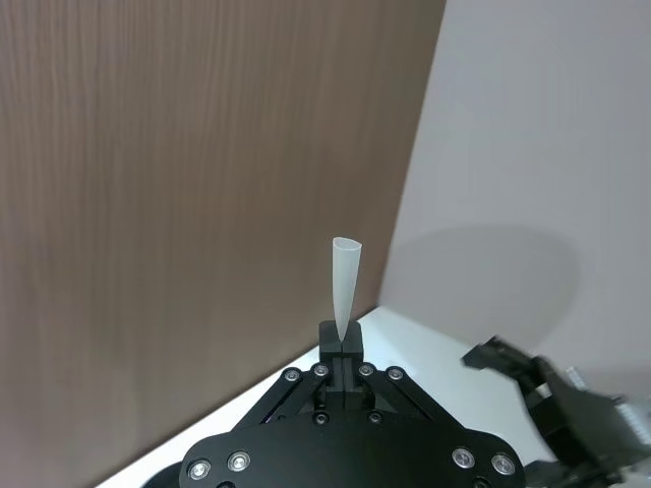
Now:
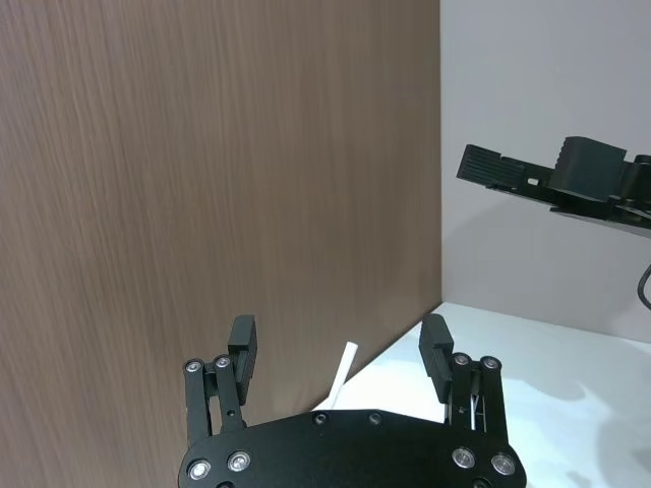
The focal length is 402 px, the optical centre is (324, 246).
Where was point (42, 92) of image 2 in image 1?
[17, 55]
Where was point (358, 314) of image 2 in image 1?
[299, 311]
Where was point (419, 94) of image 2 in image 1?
[402, 109]
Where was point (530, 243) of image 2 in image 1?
[469, 271]
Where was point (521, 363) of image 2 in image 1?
[436, 379]
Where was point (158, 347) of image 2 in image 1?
[98, 329]
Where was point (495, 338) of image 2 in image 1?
[419, 350]
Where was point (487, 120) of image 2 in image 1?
[458, 149]
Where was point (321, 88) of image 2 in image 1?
[311, 91]
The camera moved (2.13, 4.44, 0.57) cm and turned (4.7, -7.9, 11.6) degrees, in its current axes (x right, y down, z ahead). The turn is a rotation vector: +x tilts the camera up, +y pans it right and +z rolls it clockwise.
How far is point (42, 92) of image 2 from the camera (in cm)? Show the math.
Match in image 1: (17, 55)
Lens distortion: small
Without the rotation = (17, 55) rotated by (-4.7, 7.9, -11.6) degrees = (79, 161)
Parallax in y = 161 - 92 = 69 px
Pixels from centre = 161 - 246 = -85 px
Depth = (focal length * move down - pixels from centre * move ahead) / parallax = (402 * 4.44 - (-85) * 0.57) / 69 = (1784.88 - (-48.45)) / 69 = 1833.33 / 69 = 26.6 cm
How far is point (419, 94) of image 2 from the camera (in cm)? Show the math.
Match in image 1: (402, 109)
Lens distortion: small
Without the rotation = (402, 109) rotated by (-4.7, 7.9, -11.6) degrees = (432, 123)
Parallax in y = 123 - 94 = 29 px
Pixels from centre = 123 - 246 = -123 px
Depth = (focal length * move down - pixels from centre * move ahead) / parallax = (402 * 4.44 - (-123) * 0.57) / 29 = (1784.88 - (-70.11)) / 29 = 1854.99 / 29 = 64.0 cm
